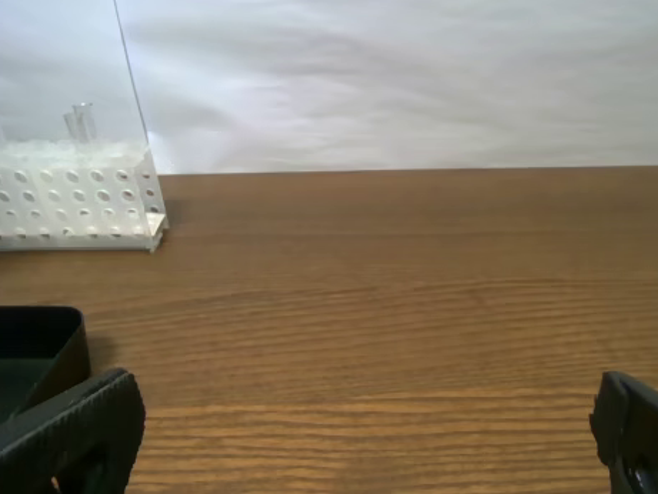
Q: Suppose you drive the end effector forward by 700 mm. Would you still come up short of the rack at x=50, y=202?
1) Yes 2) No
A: 2
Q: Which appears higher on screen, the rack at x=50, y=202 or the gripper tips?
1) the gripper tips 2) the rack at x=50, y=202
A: 2
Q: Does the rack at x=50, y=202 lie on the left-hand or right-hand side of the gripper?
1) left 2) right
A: 1
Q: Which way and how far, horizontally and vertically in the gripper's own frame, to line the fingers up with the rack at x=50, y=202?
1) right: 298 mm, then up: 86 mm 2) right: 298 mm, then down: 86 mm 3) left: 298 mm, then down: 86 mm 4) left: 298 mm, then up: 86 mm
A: 3
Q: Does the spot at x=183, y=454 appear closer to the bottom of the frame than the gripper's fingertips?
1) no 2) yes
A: 2
